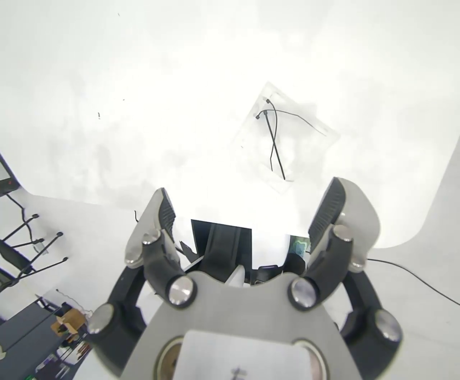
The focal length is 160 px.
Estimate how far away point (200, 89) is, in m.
0.23
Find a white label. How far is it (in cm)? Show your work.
Pixel: (208, 355)
Edge pixels: (179, 355), (308, 355)
Span in pixels = 308 - 179 = 129 px
Real span: about 3.7 cm
Depth = focal length * real span / span in pixels = 160 * 3.7 / 129 = 4.6 cm
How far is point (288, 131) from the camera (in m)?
0.21
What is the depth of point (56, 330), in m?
3.01
